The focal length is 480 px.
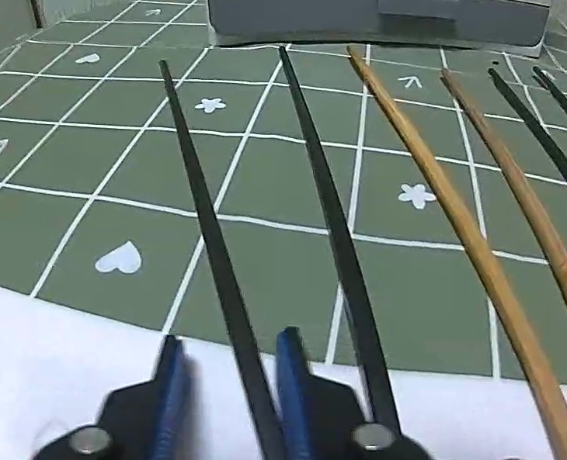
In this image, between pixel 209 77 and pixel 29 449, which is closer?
pixel 29 449

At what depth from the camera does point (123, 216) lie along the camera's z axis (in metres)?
0.17

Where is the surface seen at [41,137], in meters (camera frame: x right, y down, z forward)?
(-0.116, -0.045, 0.207)

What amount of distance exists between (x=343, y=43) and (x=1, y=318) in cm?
24.8

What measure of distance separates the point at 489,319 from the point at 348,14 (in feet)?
0.69

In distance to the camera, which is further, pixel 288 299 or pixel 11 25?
pixel 11 25

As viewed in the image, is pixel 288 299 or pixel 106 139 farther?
pixel 106 139

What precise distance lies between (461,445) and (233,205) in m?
0.11

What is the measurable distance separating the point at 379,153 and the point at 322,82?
0.222ft

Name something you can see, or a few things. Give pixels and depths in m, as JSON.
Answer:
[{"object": "green checked tablecloth", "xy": [87, 155], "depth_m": 0.195}]

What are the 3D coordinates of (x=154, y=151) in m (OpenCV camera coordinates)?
(-0.054, -0.033, 0.196)

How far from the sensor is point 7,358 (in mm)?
119

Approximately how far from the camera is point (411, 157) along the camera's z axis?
7.65 inches

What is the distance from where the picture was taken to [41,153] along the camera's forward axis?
19.6cm

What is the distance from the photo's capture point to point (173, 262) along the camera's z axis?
0.15 meters

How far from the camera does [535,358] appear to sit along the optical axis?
121mm

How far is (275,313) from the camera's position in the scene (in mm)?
137

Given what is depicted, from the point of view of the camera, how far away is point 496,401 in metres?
0.12
